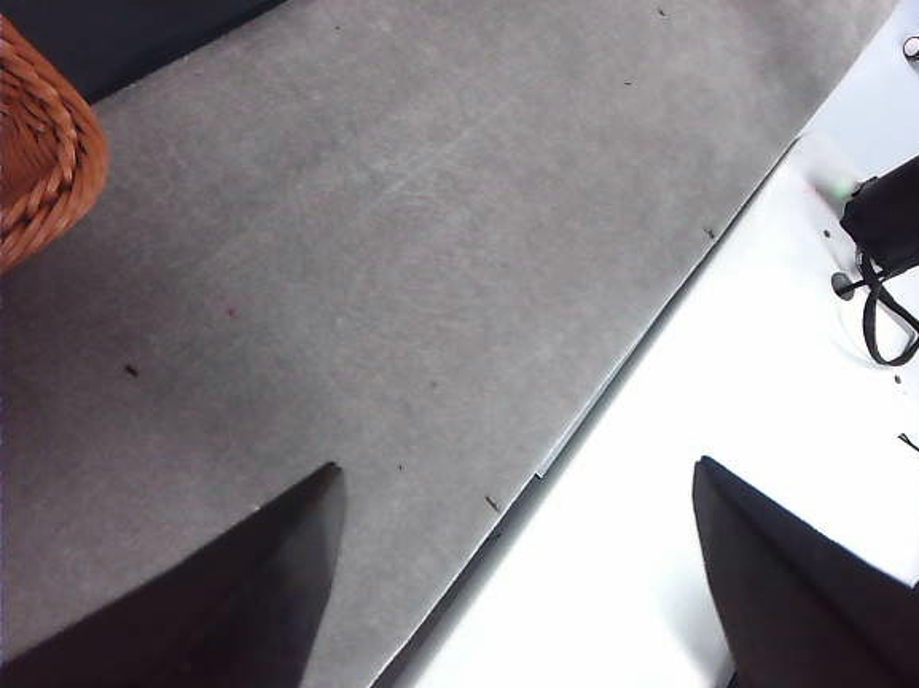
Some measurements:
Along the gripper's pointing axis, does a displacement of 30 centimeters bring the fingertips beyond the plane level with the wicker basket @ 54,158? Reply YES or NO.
YES

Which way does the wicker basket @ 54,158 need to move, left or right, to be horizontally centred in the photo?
right

